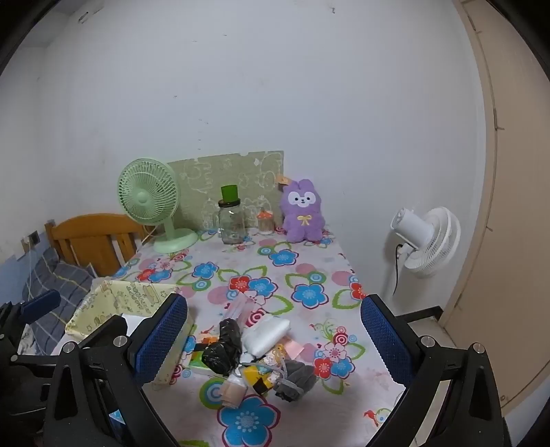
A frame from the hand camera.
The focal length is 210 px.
Of the pair the point at (209,175) and the point at (163,194), the one farther out is the point at (209,175).
Of the pair the point at (358,309) and the point at (376,170), the one farther out is the point at (376,170).
Of the pair the point at (118,132) and the point at (135,247), the one farther out is the point at (135,247).
From the lens, the point at (303,89) is about 60 cm away.
